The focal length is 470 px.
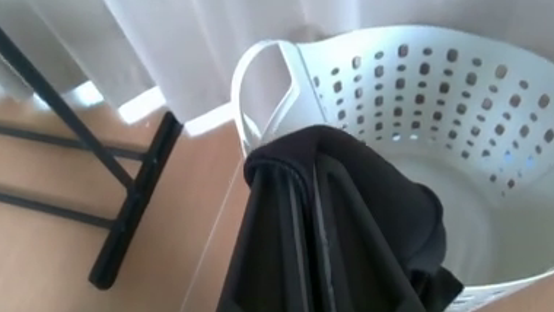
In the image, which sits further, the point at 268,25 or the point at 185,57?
the point at 185,57

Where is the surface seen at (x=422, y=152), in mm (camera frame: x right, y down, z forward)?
(261, -6, 865)

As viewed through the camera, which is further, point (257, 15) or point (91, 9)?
point (91, 9)

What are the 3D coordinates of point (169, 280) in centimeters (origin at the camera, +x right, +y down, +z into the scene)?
(-20.2, 23.6, 88.2)

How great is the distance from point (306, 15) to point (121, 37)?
41.9cm

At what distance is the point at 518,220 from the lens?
2.392ft

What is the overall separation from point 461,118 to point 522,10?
0.210 meters

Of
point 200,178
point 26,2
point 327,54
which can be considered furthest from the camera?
point 200,178

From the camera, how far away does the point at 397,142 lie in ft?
2.842

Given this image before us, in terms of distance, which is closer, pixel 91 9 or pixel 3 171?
pixel 91 9

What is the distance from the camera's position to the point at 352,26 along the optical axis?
2.267ft

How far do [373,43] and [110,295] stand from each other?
0.654m

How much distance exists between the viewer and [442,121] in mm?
797

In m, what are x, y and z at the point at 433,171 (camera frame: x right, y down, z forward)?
(0.282, 0.028, 0.861)

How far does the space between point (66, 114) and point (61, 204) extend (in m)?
0.346

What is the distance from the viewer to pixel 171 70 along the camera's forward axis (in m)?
0.921

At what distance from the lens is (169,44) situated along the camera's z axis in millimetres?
877

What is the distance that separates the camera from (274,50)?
29.88 inches

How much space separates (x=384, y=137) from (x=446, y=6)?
276 millimetres

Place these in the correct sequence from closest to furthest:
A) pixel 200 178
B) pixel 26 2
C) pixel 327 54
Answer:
pixel 327 54
pixel 26 2
pixel 200 178

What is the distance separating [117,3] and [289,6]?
28.0 cm

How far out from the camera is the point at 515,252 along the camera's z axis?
2.278ft

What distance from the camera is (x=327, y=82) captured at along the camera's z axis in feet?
2.391
